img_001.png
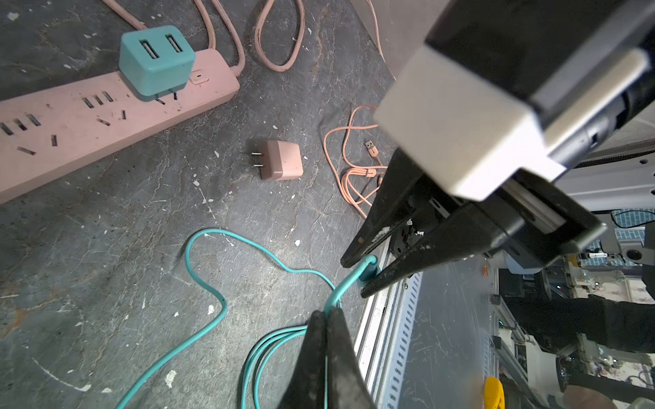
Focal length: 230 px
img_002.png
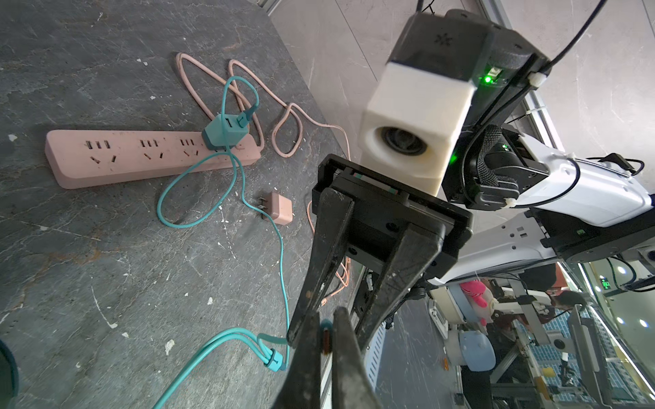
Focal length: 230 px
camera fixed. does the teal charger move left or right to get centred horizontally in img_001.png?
Right
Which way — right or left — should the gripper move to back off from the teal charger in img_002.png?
Right
